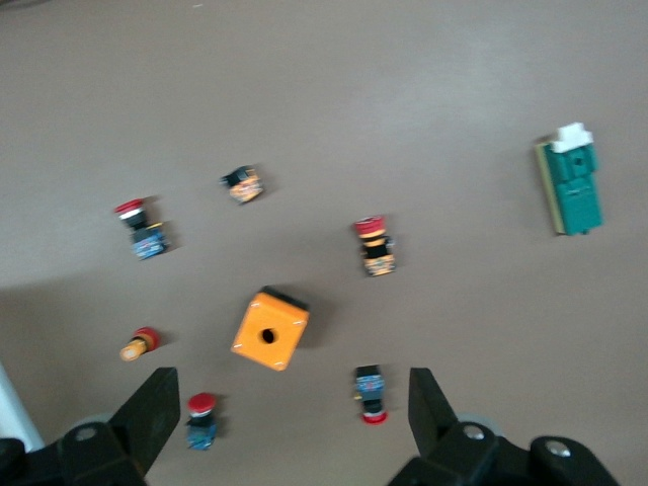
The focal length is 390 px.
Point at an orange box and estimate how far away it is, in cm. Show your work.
Pixel: (275, 319)
Edges: (245, 316), (299, 339)
Span in pixels = sqrt((299 - 245)^2 + (339 - 316)^2) = 59 px
Real span: about 7.5 cm
Distance from the camera = focal length * real span / span in pixels = 390 * 7.5 / 59 = 49.6 cm
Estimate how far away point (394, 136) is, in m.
0.505
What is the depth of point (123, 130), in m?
0.524
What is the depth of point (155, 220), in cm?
54.8
